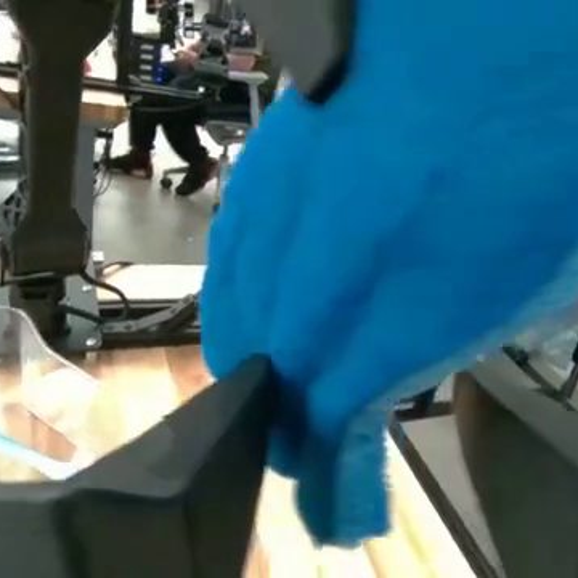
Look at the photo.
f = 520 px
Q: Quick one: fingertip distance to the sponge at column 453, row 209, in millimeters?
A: roughly 53 mm
